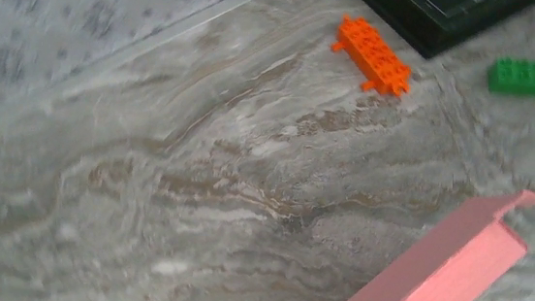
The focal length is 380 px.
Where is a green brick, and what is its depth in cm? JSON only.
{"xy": [510, 76], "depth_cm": 39.0}
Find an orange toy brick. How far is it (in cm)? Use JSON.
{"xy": [387, 75], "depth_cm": 40.3}
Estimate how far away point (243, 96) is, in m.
0.428
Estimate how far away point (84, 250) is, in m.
0.367
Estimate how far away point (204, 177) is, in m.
0.390
